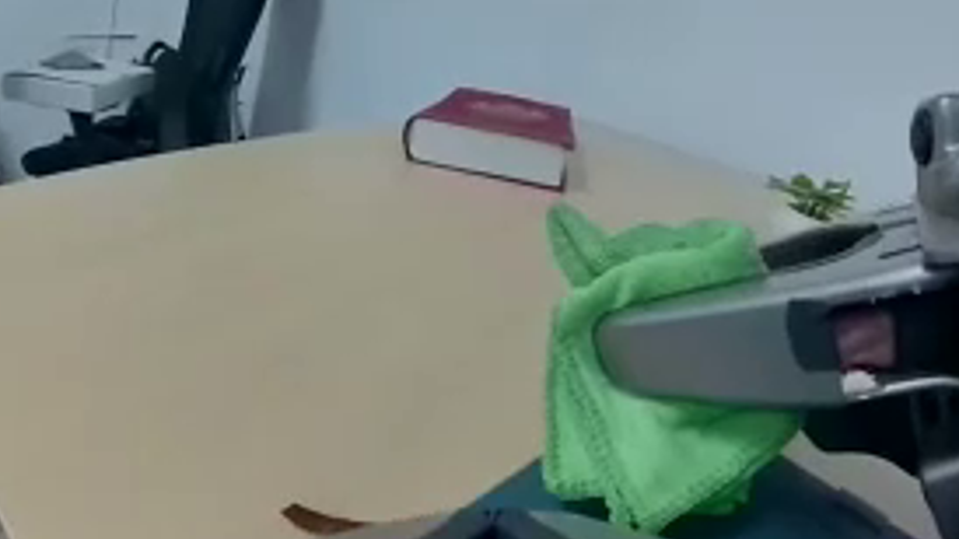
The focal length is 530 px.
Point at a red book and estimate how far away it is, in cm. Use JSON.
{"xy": [470, 131], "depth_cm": 53.3}
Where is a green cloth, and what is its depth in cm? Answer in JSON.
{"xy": [659, 456], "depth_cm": 15.2}
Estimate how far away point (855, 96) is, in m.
0.84
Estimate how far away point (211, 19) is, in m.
1.15
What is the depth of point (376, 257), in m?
0.35
